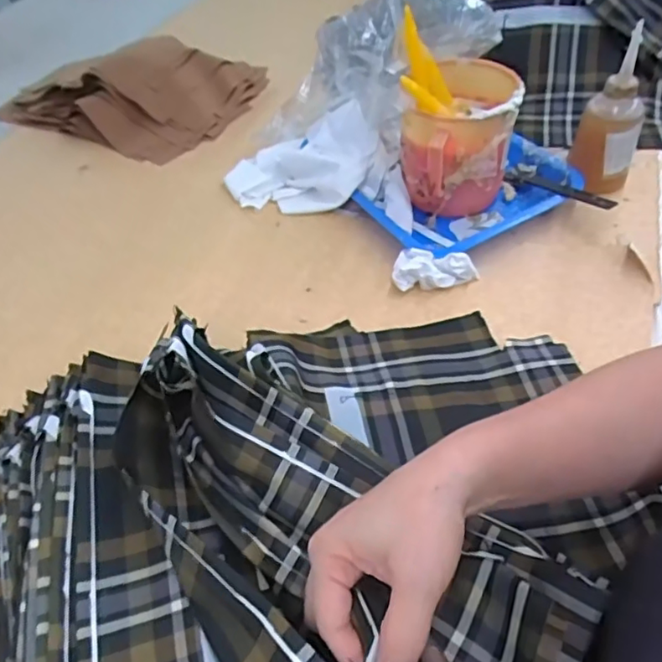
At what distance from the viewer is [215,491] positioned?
38.2 centimetres

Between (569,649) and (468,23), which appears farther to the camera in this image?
(468,23)

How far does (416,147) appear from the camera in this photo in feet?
1.954

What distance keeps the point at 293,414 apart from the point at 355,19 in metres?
0.377

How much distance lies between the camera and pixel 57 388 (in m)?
0.461

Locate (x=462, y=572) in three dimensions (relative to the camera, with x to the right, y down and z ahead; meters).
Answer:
(0.074, 0.136, 0.330)

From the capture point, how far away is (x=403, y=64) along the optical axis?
22.16 inches

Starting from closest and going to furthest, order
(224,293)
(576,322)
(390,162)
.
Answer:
(576,322)
(224,293)
(390,162)

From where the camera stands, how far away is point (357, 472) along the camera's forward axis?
1.222 feet

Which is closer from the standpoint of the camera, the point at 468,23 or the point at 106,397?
the point at 106,397

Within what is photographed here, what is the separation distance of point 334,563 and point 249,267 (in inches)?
15.10

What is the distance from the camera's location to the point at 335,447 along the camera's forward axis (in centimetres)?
37.7

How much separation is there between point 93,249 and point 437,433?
422mm

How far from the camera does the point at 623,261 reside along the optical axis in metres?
0.556

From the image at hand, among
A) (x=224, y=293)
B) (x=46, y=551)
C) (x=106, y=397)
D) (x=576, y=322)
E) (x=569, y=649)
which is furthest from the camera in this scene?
(x=224, y=293)

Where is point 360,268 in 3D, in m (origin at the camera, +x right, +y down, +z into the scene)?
(0.031, -0.065, 0.605)

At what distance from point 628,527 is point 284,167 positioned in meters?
0.516

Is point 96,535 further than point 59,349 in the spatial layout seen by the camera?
No

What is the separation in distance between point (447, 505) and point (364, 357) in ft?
0.760

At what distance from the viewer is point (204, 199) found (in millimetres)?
705

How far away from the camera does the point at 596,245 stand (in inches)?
23.06

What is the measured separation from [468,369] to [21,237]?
0.512 m

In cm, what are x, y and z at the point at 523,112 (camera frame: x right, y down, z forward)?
(24.8, -28.2, 75.4)
